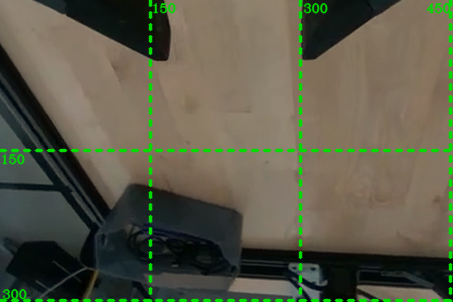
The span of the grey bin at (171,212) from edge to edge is eighteen centimetres.
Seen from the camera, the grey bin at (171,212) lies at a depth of forty-eight centimetres.
